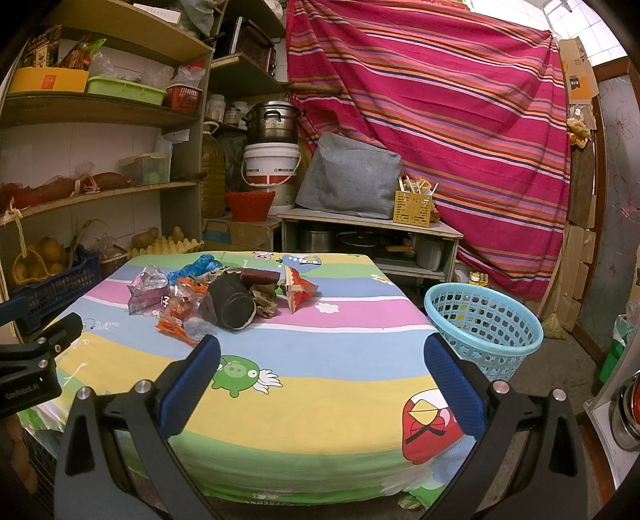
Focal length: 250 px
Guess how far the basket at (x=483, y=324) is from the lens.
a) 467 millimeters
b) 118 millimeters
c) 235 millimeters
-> a)
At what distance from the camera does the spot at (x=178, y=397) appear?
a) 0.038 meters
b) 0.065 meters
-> b)
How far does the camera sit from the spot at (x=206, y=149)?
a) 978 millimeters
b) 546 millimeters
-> a)
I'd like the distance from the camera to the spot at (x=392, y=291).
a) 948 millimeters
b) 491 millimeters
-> b)
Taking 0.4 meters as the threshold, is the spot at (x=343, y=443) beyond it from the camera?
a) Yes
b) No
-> b)
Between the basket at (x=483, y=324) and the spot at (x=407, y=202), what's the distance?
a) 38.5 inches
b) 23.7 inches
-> b)
